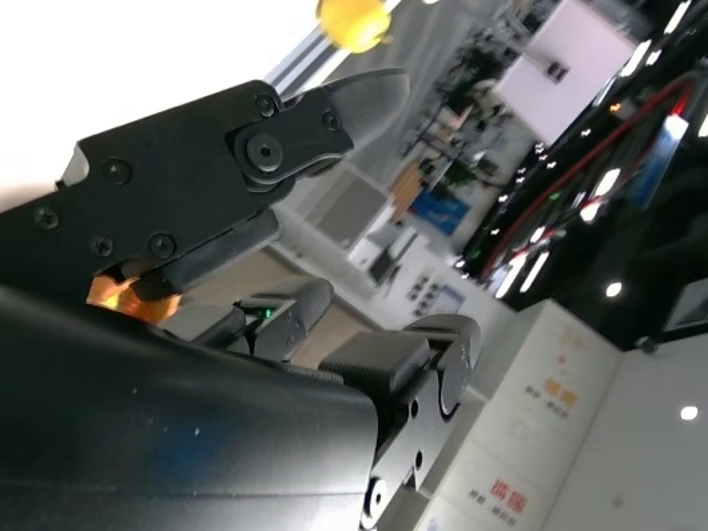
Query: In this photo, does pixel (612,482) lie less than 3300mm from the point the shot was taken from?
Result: yes
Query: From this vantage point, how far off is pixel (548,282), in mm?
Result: Maybe 4611mm.
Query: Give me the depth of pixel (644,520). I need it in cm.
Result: That's 204.4cm.
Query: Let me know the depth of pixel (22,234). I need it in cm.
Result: 6.8cm.
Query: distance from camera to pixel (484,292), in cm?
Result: It's roughly 310.3cm from the lens.
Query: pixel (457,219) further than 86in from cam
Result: yes
